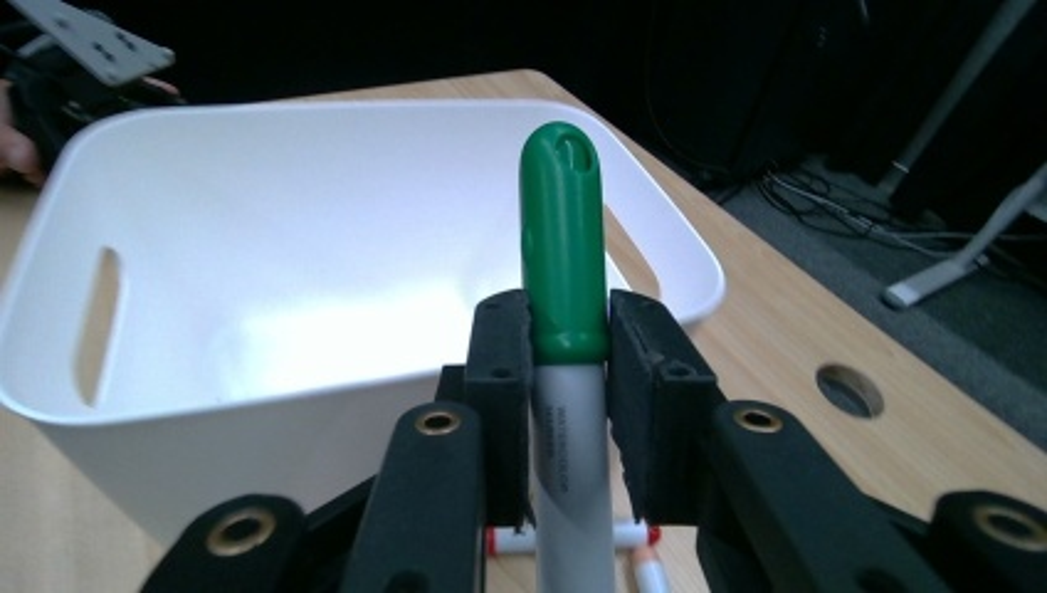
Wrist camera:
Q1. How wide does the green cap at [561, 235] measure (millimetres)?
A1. 16mm

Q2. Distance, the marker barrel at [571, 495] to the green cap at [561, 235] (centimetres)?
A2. 4.7cm

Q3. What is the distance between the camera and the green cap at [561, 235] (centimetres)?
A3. 10.1cm

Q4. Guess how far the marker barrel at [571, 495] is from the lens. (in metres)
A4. 0.094m

